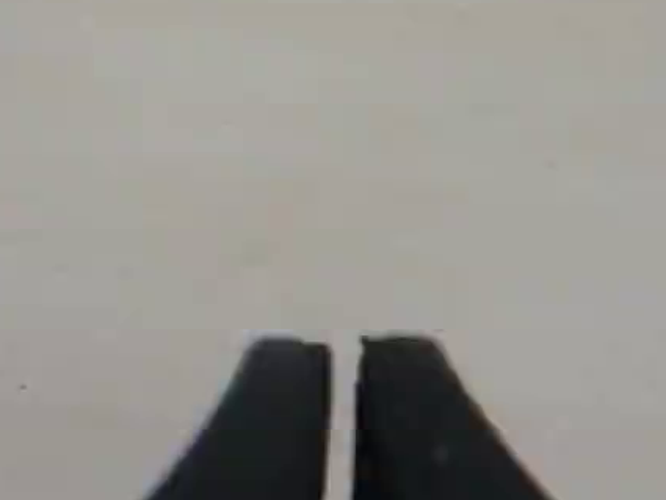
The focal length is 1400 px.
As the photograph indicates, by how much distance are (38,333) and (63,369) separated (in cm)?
1.5

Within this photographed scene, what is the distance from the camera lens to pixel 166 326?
0.380 meters

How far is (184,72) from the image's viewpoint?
47.9cm

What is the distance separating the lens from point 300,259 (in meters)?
0.409

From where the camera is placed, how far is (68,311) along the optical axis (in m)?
0.379

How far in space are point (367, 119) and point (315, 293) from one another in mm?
93

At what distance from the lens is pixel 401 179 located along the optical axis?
44.5 cm

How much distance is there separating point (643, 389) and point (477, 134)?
121mm

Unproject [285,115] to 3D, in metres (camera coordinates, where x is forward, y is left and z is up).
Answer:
(0.466, 0.016, 0.045)

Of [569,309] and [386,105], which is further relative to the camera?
[386,105]

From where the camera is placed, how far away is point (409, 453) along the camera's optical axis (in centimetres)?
9.5

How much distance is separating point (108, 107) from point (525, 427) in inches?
7.00

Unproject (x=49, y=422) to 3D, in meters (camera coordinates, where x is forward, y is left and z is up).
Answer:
(0.348, 0.069, -0.042)

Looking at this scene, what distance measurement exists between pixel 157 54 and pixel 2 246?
0.382ft

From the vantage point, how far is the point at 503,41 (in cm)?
52.3

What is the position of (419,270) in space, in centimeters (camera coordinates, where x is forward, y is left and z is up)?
(41.1, -2.5, -0.6)

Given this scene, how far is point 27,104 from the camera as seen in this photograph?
0.453 meters

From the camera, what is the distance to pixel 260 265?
0.404 metres

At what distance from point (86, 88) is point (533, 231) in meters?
0.155
